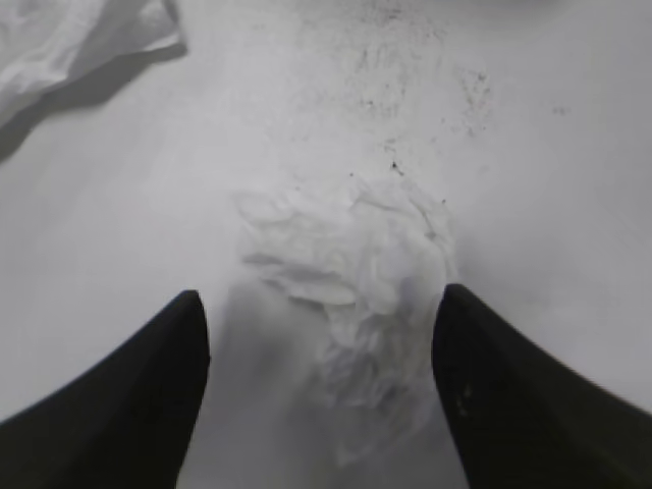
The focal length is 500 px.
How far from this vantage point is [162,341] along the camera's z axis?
0.09 metres

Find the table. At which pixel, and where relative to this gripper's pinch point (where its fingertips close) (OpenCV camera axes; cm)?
[571,173], offset (7.3, -4.1, 2.8)

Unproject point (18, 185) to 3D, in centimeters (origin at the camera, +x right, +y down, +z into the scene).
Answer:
(-8.7, -1.1, 14.2)

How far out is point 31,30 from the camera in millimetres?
123

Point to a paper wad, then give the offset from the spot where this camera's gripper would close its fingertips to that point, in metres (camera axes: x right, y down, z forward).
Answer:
[351, 269], offset (0.008, -0.014, 0.015)

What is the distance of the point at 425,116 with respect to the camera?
14.7 centimetres

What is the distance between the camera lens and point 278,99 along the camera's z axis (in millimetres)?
144

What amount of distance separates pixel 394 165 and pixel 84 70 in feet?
0.29

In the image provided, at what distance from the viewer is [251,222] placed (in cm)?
14.3

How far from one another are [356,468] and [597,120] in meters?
0.12

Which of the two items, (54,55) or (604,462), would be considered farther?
(54,55)

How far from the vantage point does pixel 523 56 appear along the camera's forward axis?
0.484ft

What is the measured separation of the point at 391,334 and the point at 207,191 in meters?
0.07

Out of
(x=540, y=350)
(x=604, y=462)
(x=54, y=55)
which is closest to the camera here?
(x=604, y=462)

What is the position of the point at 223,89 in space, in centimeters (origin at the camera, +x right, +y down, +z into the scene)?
(-3.0, -3.9, 14.4)

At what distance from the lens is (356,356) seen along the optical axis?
0.15 m

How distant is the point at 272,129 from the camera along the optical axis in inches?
5.69

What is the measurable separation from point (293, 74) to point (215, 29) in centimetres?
2.6

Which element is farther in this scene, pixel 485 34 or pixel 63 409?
pixel 485 34
